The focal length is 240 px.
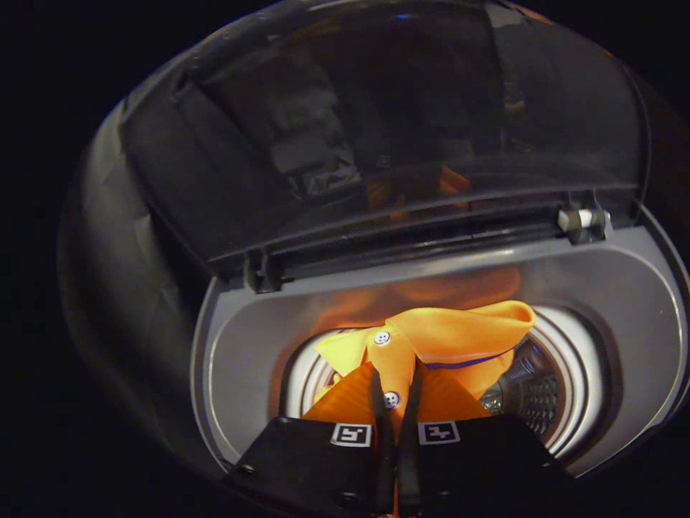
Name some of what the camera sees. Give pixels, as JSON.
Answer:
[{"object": "lid hinge", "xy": [580, 219]}, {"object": "orange polo shirt", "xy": [445, 338]}, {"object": "perforated metal drum wall", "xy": [537, 403]}, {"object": "top-loading washing machine", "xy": [620, 302]}]

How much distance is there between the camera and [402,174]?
132 mm

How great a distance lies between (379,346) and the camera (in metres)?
0.136

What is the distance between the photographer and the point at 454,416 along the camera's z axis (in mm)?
70

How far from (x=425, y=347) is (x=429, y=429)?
7.4 centimetres

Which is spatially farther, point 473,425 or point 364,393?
point 364,393

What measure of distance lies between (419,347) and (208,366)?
0.577 feet

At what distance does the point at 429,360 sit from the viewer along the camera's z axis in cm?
12.5

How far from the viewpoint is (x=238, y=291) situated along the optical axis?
20.2cm

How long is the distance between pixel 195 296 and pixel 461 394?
77.2 centimetres

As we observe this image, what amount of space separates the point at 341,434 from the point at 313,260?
145 mm

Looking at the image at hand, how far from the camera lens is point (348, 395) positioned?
0.326 feet

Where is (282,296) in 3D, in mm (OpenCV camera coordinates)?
(-51, 33, 181)

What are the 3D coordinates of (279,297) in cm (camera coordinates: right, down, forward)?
(-5.3, 3.4, 18.2)

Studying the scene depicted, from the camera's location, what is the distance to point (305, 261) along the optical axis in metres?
0.189

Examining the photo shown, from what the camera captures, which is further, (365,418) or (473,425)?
(365,418)
